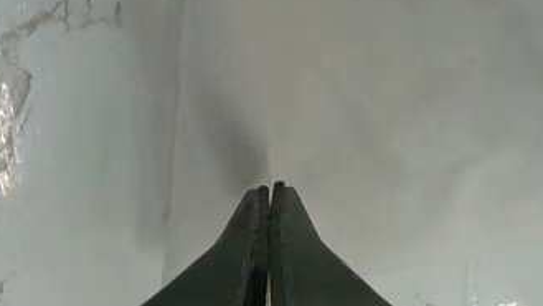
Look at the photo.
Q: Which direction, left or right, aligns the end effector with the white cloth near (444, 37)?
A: right
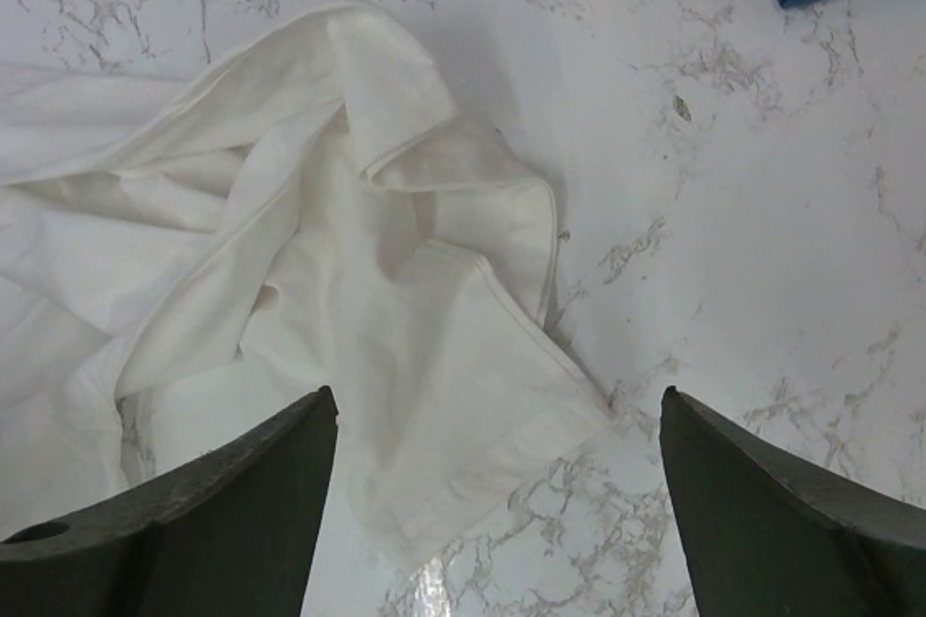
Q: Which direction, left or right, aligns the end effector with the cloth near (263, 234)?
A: left
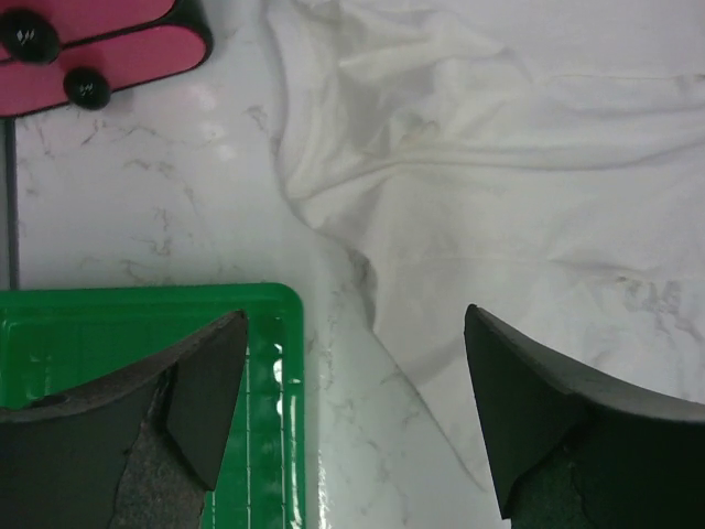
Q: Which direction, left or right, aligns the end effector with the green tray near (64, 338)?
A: left
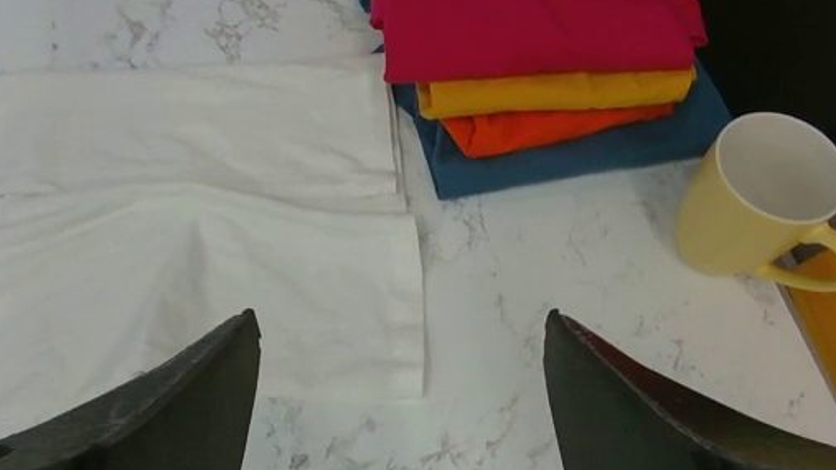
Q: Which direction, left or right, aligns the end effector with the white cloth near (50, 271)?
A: left
